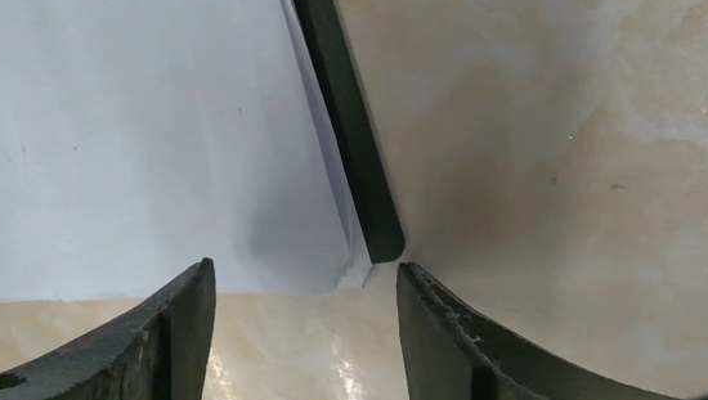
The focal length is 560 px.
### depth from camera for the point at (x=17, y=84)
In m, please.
0.169 meters.

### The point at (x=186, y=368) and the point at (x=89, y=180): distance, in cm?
9.3 centimeters.

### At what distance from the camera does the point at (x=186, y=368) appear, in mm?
111 millimeters.

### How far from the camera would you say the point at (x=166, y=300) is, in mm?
110 millimeters.

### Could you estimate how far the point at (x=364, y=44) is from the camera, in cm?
12.9 centimeters.

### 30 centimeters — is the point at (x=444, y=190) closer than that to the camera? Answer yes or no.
Yes.

